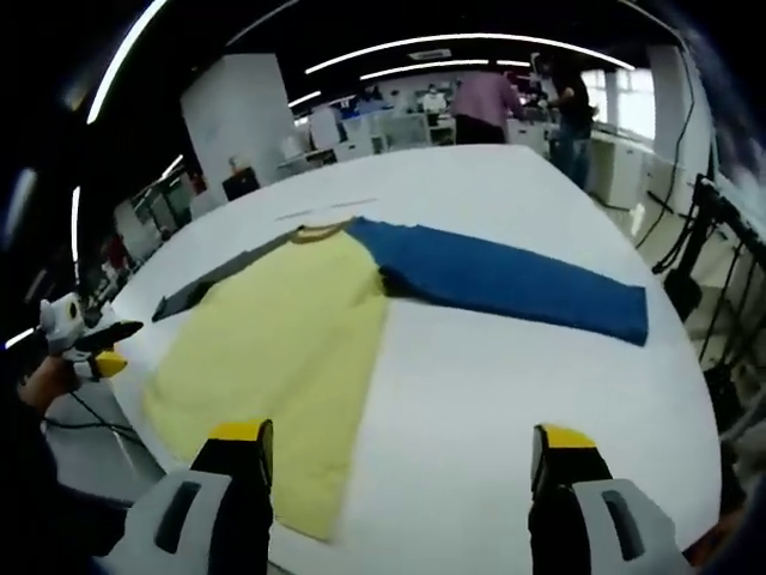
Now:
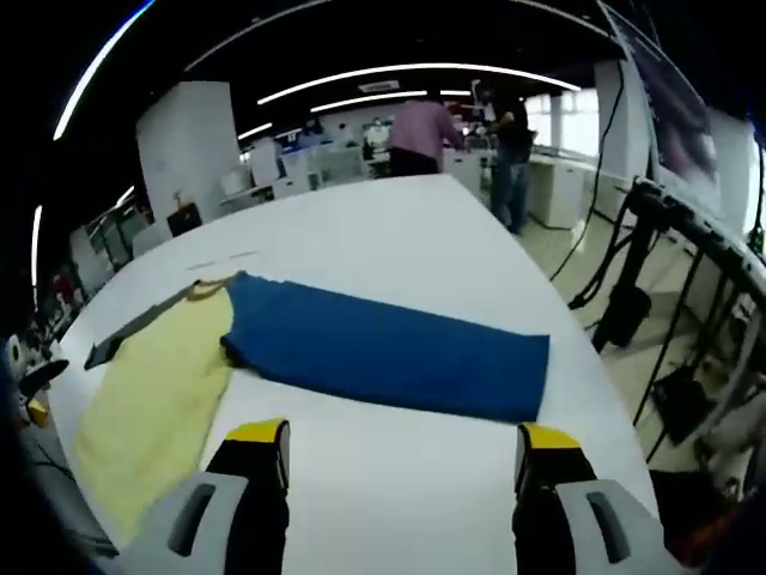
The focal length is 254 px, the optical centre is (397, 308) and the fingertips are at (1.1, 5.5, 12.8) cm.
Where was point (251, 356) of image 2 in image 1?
[420, 282]
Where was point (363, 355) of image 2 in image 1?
[511, 285]
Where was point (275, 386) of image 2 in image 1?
[444, 311]
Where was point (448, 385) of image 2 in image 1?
[581, 313]
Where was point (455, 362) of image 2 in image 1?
[581, 297]
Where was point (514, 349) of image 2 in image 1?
[620, 294]
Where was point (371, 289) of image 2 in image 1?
[492, 236]
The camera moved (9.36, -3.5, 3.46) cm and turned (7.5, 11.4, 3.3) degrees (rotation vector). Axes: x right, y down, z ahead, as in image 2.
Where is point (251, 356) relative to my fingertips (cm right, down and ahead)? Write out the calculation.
In image 1: (420, 282)
Lens distortion: too large to triangulate
Depth by eye ≈ 22.2 cm
Right of the camera ≈ -14.6 cm
Down from the camera ≈ 4.8 cm
From the fingertips = (right, down, depth) − fingertips = (-14.6, 4.8, 22.2) − (1.1, 5.5, 12.8) = (-15.7, -0.7, 9.4) cm
Would the fingertips close on that exact spot? no
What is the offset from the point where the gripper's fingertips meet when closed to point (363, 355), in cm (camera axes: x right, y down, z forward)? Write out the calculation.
In image 1: (511, 285)
Lens distortion: too large to triangulate
Depth by eye ≈ 22.0 cm
Right of the camera = (x − centre x) × depth / focal length = (363 − 397) × 22.0 / 254 = -2.9 cm
Down from the camera = (y − centre y) × depth / focal length = (355 − 308) × 22.0 / 254 = 4.1 cm
From the fingertips = (right, down, depth) − fingertips = (-2.9, 4.1, 22.0) − (1.1, 5.5, 12.8) = (-4.0, -1.4, 9.2) cm
Would the fingertips close on that exact spot? no
